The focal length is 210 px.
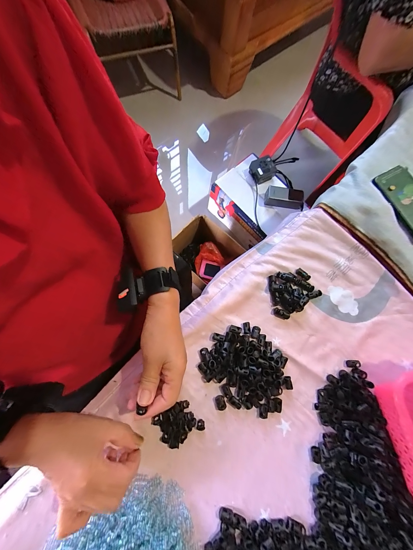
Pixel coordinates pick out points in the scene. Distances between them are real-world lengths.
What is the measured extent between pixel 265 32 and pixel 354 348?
129.8 centimetres

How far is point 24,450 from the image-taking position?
0.780ft

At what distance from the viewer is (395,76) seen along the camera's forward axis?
53.7cm

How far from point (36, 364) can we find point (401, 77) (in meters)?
1.041

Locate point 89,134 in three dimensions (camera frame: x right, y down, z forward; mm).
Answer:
(-105, -126, 186)

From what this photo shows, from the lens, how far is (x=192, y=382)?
335 mm

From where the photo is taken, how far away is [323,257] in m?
0.400

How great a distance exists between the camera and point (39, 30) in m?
0.124

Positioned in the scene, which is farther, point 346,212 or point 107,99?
point 346,212

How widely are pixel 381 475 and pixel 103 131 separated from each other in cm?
56.5

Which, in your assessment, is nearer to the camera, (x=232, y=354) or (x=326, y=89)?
(x=232, y=354)

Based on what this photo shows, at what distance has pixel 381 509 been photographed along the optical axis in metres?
0.294

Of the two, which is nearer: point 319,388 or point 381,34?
point 319,388

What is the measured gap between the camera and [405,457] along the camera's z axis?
310 mm

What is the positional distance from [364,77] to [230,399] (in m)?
0.810

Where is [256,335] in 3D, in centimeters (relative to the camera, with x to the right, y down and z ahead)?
(8.5, 10.3, 35.6)

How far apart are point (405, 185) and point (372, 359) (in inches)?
14.06

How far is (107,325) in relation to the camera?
37.0cm

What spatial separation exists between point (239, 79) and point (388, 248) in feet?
3.809

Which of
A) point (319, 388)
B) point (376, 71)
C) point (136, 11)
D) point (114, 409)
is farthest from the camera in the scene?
point (136, 11)

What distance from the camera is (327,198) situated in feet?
1.410

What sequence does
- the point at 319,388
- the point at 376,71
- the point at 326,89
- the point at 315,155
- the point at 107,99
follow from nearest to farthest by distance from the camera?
the point at 107,99, the point at 319,388, the point at 376,71, the point at 326,89, the point at 315,155

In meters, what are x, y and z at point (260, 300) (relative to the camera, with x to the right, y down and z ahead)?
(0.098, 0.046, 0.378)
